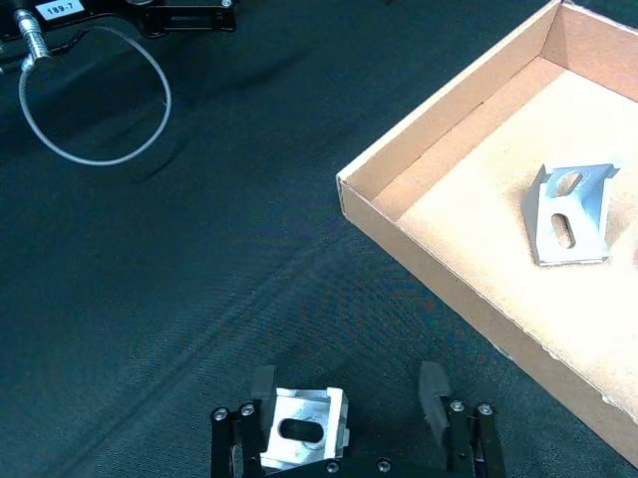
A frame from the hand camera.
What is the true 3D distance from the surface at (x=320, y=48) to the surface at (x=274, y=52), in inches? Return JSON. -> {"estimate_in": 1.5}
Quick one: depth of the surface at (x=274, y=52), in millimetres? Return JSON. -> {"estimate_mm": 328}
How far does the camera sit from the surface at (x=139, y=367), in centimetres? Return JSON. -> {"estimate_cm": 21.7}
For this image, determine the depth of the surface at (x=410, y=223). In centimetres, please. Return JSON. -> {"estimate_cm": 23.7}
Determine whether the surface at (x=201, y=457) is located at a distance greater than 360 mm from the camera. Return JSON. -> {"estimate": false}
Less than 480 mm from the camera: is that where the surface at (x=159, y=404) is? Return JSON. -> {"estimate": true}
